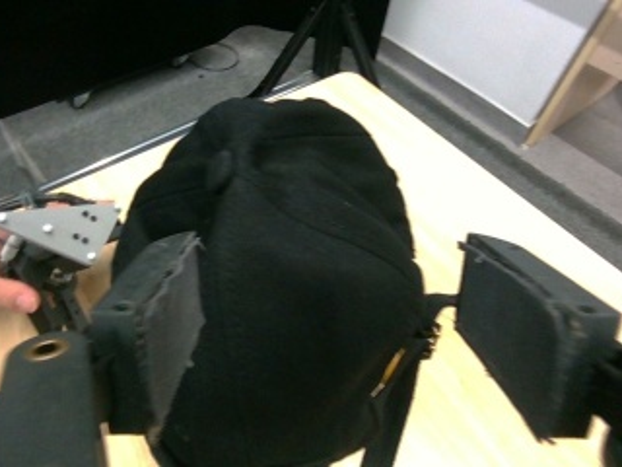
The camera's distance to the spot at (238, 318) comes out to 0.14 metres.
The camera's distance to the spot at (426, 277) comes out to 0.45 metres.
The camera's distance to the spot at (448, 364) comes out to 0.39 metres.
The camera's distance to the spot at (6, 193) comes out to 1.22 metres.
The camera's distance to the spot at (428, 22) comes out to 1.55 metres.
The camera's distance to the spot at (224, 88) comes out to 1.60 metres.
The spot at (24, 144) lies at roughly 1.35 metres from the camera.
